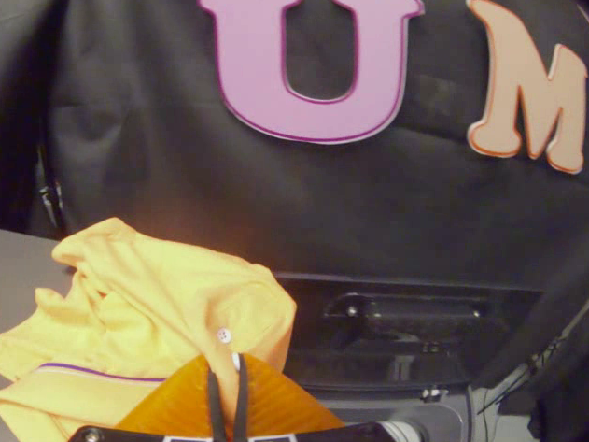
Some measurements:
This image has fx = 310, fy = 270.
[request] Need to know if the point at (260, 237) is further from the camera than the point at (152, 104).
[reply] yep
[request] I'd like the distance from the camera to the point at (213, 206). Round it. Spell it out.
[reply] fifty-one centimetres
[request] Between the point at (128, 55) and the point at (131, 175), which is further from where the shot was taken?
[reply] the point at (131, 175)
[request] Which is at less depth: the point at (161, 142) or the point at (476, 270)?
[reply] the point at (161, 142)
